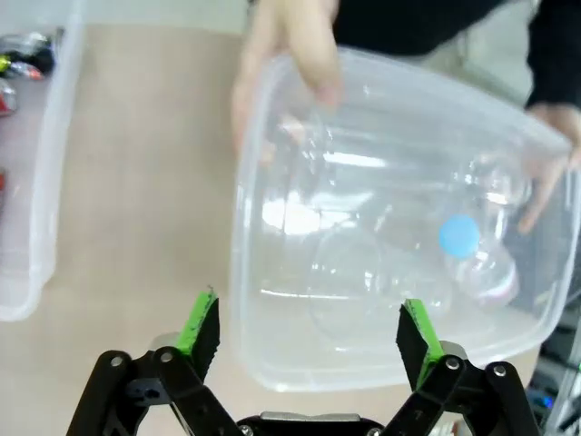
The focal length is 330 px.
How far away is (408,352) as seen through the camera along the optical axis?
0.121 m

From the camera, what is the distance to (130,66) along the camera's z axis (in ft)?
1.064

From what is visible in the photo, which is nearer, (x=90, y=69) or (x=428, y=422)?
(x=428, y=422)

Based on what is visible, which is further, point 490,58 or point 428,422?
point 490,58

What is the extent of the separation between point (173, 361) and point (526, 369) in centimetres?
81.1

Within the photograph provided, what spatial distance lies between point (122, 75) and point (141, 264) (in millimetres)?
220

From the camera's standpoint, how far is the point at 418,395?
0.081 meters

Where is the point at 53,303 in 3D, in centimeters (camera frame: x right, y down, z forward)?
(-27.8, 9.5, 30.7)

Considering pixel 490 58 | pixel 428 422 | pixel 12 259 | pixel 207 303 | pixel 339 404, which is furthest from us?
pixel 490 58

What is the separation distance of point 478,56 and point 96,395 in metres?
2.133

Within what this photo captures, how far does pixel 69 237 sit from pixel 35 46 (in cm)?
25.1

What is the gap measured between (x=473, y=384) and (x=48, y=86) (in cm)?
46.0

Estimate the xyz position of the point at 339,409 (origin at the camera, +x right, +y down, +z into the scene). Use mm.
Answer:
(71, 269, 420)

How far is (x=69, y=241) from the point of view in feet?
1.026

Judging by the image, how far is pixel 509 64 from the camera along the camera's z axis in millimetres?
1514

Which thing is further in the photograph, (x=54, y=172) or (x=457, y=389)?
(x=54, y=172)

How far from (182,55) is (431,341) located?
0.383 metres

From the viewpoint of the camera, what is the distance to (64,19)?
29.0 centimetres

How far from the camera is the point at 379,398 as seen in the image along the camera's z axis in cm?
43.8

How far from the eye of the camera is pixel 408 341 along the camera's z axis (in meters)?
0.122

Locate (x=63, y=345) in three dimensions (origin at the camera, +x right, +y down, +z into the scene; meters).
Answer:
(-0.274, 0.148, 0.310)

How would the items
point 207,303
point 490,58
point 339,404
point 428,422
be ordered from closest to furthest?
point 428,422 → point 207,303 → point 339,404 → point 490,58

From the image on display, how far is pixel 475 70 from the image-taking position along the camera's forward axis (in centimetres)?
154.4
